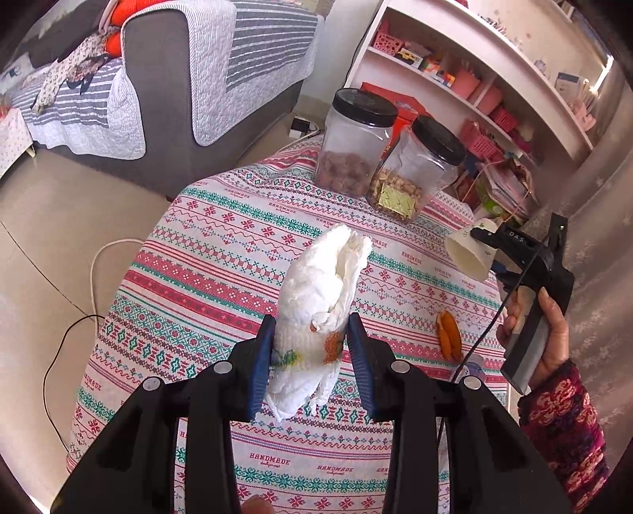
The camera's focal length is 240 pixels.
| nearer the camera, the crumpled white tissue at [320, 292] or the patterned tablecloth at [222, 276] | The crumpled white tissue |
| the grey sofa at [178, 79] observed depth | 0.270 m |
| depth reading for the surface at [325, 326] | 0.106 m |
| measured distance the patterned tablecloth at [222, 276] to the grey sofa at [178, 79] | 0.338 m |
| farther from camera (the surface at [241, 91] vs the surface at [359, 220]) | The surface at [241, 91] |
